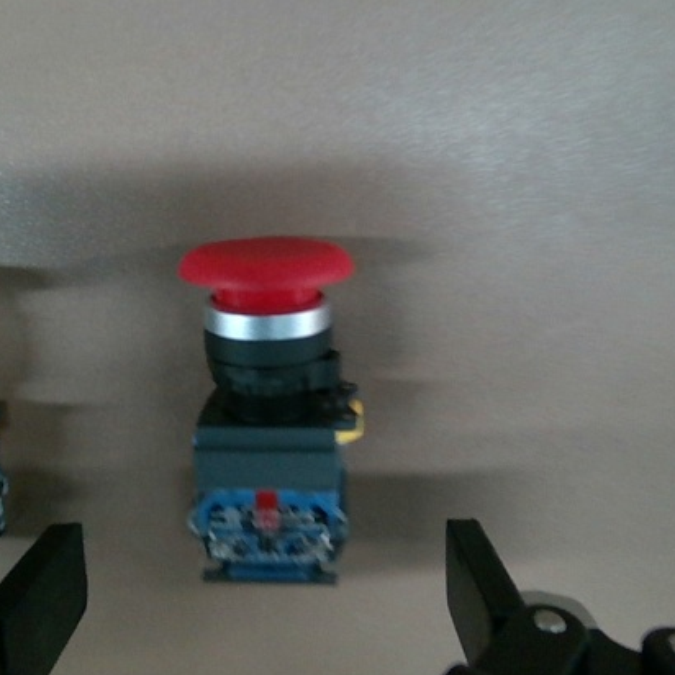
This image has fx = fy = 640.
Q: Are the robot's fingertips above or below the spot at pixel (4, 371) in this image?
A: below
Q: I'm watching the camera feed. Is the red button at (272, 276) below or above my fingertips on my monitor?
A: above
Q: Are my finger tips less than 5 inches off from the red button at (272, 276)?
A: yes
